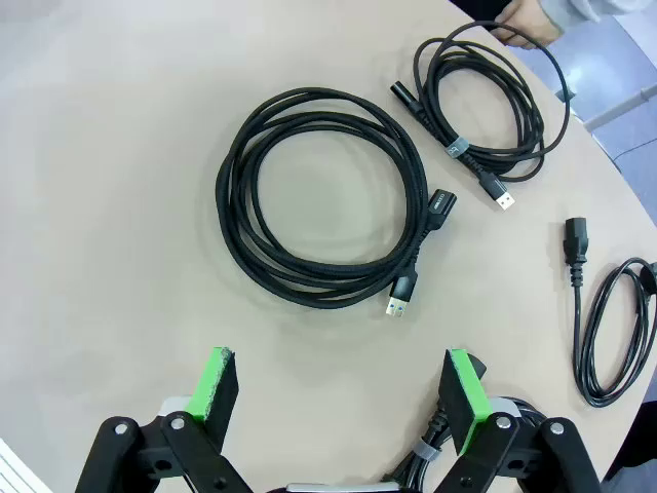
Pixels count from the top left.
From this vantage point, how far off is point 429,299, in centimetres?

It's roughly 26.9 cm from the lens.

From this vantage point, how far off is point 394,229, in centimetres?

It's roughly 27.0 cm from the lens.

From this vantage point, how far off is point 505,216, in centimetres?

It's roughly 28.9 cm from the lens.

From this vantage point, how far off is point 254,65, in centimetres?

It's roughly 26.7 cm from the lens.

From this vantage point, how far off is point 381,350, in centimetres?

It's roughly 25.8 cm from the lens.

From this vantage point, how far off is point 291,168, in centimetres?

It's roughly 26.2 cm from the lens.

